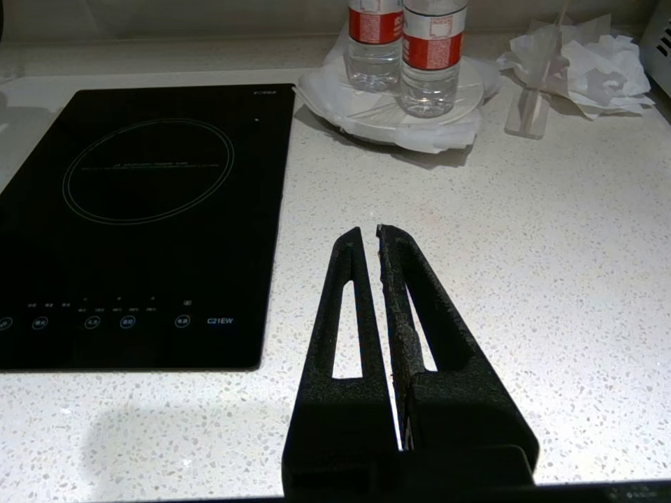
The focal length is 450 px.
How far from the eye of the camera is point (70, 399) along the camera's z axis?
1.089ft

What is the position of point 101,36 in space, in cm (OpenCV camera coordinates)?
(-33.1, -30.4, 63.6)

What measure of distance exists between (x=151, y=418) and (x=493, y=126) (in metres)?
0.471

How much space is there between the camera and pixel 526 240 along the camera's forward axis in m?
0.418

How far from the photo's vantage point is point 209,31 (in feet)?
2.064

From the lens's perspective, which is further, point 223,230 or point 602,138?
point 602,138

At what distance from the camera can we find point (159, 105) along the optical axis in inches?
23.08

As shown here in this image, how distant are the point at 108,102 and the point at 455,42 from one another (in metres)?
0.447

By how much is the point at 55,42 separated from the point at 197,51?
0.206 m

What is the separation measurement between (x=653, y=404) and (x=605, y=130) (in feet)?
1.126

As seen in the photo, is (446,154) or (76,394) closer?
(76,394)

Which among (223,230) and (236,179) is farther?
(236,179)

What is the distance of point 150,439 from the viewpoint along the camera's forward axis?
0.311 metres

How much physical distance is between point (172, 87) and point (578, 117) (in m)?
0.527

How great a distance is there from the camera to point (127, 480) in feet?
0.965

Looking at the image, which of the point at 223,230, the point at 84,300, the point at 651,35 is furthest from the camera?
the point at 651,35

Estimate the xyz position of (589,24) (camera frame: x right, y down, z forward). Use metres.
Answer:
(0.341, -0.304, 0.596)

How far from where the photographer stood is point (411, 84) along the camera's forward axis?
1.589ft

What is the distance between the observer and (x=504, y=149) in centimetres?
50.8

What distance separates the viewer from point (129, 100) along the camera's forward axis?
59.8 centimetres

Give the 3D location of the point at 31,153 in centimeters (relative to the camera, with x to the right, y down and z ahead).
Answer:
(-35.9, -11.6, 53.1)

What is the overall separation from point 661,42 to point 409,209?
1.284 ft

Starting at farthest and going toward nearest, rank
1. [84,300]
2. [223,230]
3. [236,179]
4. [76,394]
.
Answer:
[236,179]
[223,230]
[84,300]
[76,394]
